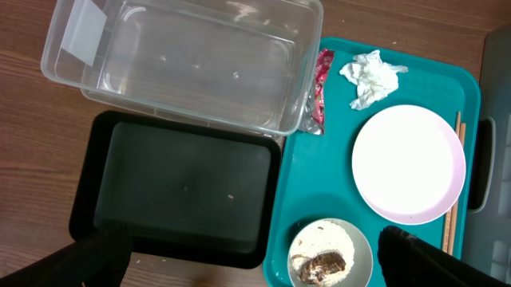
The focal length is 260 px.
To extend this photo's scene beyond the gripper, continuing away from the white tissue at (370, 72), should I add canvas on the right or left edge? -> left
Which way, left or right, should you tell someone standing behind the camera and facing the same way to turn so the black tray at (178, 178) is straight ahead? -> left
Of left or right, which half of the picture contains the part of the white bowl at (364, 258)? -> right
